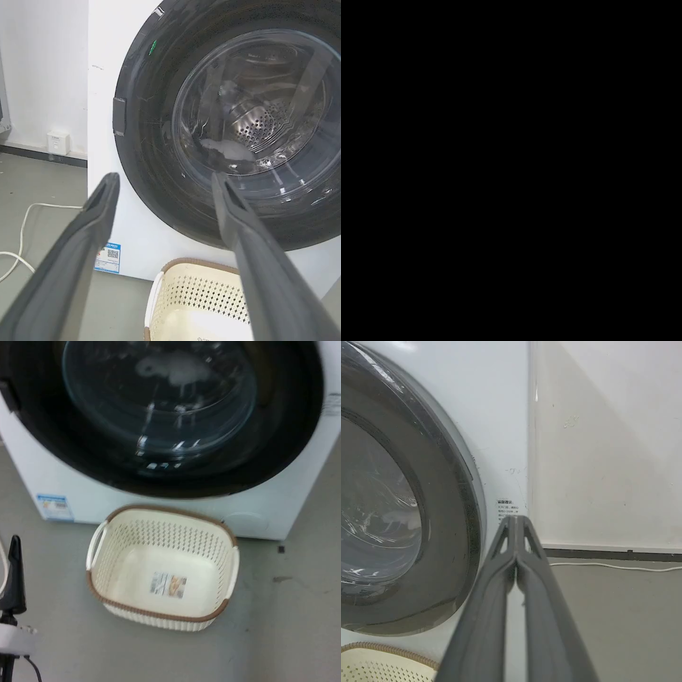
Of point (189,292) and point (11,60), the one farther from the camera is point (11,60).
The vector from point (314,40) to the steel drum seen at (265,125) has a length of 5.9 in.
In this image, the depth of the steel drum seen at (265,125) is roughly 17.2 in.
